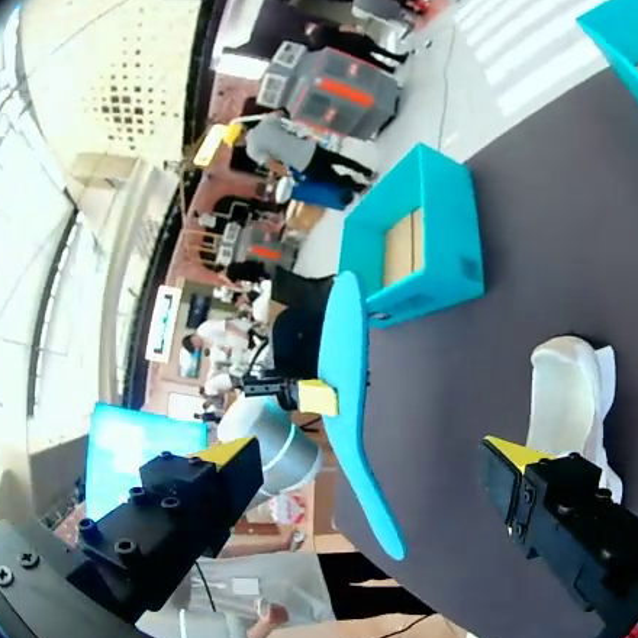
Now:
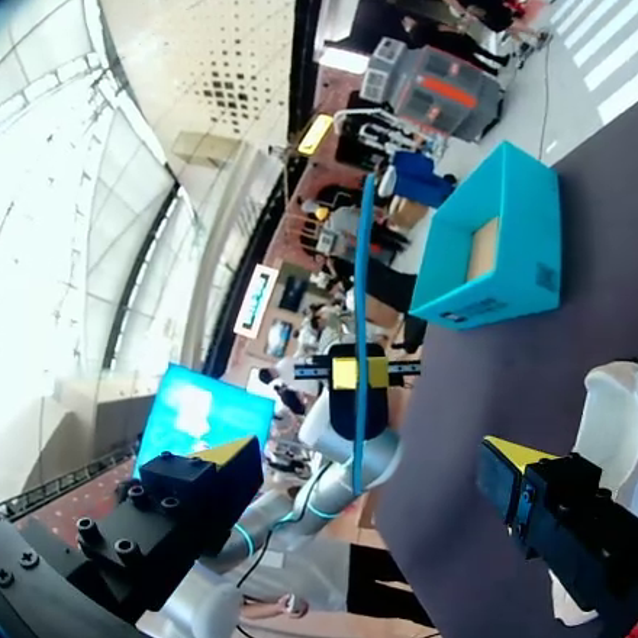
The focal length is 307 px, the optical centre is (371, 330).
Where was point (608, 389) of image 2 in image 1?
[553, 363]
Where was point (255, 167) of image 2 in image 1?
[151, 184]
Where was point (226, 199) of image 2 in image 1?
[125, 221]
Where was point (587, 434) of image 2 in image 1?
[540, 405]
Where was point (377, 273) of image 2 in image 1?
[282, 280]
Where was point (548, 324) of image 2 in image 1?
[476, 311]
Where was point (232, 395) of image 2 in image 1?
[164, 425]
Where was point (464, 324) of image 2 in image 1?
[390, 321]
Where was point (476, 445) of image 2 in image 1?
[424, 434]
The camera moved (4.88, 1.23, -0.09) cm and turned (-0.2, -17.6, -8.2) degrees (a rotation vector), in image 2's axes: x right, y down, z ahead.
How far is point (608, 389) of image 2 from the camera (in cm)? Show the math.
In image 1: (553, 363)
Lens distortion: too large to triangulate
Depth by eye ≈ 20.9 cm
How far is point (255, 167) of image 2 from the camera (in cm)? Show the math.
In image 1: (151, 184)
Lens distortion: too large to triangulate
Depth by eye ≈ 587.8 cm
